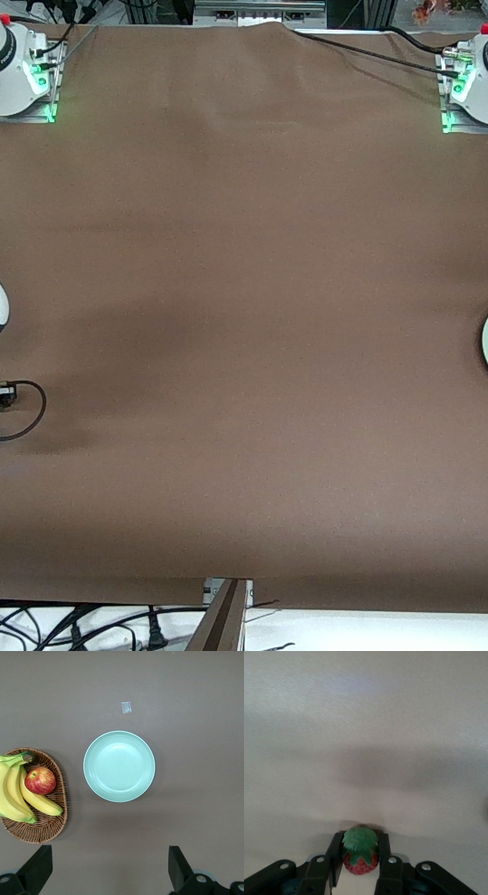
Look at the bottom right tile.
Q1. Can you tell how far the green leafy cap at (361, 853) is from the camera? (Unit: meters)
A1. 0.133 meters

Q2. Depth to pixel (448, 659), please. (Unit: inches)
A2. 5.1 inches

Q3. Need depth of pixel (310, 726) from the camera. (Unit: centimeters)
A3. 14.2 centimeters

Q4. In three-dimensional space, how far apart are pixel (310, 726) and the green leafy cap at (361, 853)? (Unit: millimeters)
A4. 95 millimeters

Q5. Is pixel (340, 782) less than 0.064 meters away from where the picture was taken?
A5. No

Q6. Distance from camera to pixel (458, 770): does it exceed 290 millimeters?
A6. No

